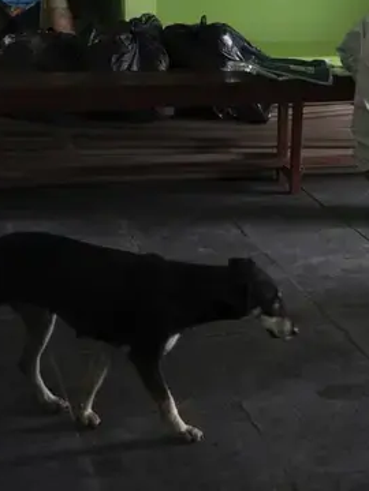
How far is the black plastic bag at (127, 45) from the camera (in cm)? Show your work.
Endpoints: (85, 54), (168, 55)
True span ≈ 40.1 cm
Apparent span = √((168 - 85)² + (55 - 54)²) = 83 px
Focal length ≈ 1160 px
Depth = focal length × true span / apparent span = 1160 × 40.1 / 83 = 560.4 cm
